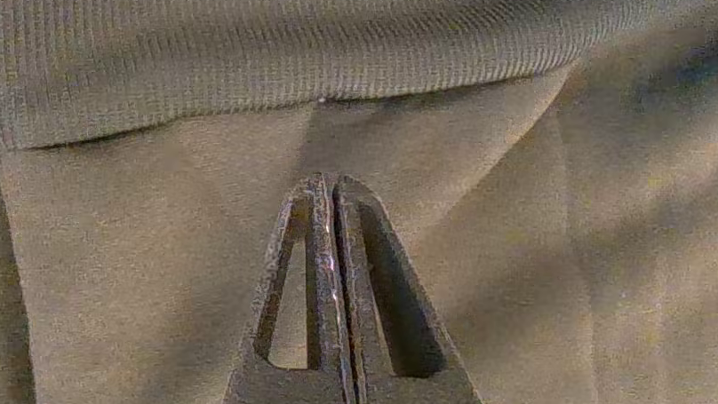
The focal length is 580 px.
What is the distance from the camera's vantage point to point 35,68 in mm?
118

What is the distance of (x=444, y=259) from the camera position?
8.17 inches

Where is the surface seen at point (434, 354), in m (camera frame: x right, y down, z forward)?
(0.011, 0.023, 0.088)

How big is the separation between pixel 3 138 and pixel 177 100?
4.0 cm

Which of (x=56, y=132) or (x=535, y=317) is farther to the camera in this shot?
(x=535, y=317)

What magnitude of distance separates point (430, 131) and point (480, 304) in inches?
3.06

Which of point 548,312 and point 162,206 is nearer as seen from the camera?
point 162,206

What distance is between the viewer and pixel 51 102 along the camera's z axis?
12.0cm

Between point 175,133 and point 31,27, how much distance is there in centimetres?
3.9

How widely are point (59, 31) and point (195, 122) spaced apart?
3.7cm

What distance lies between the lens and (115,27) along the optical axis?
12.7cm

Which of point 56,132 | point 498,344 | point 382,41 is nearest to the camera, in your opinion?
point 56,132

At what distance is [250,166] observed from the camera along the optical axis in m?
0.150

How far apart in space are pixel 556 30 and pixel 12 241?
0.516ft

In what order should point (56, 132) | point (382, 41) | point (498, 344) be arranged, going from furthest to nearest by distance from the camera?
point (498, 344) > point (382, 41) > point (56, 132)

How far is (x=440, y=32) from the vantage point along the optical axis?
16.3 centimetres

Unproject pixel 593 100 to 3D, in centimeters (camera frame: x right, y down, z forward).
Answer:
(8.3, -3.6, 22.1)

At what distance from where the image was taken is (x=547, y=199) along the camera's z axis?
220 mm

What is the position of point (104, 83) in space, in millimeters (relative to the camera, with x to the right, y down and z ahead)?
(-58, -27, 125)

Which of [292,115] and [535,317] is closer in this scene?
[292,115]

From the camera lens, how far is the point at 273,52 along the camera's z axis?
0.143 metres

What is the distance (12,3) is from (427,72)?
0.103 meters

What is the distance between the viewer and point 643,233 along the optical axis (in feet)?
0.762
